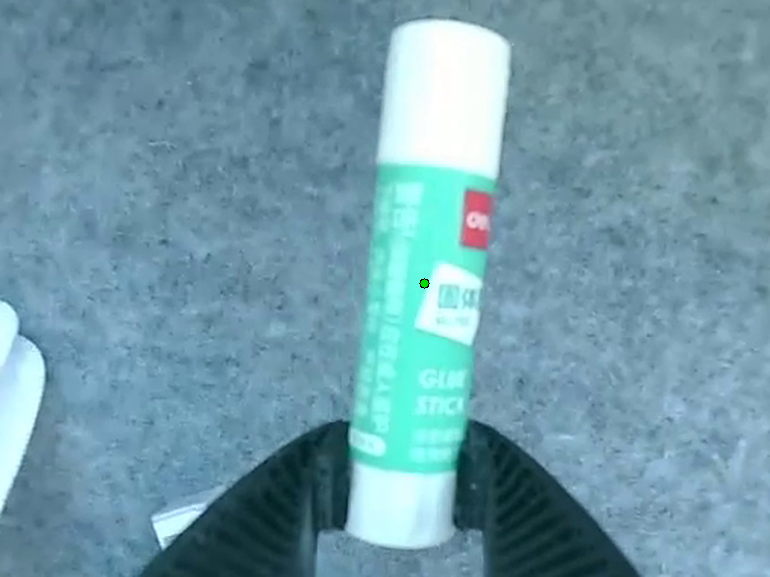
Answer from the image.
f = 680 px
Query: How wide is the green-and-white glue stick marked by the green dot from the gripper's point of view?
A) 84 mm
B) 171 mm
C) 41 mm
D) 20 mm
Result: D) 20 mm
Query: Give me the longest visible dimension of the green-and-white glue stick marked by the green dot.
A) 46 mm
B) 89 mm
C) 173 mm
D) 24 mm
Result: B) 89 mm
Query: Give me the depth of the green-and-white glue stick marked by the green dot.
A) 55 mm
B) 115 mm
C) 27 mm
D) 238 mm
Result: B) 115 mm
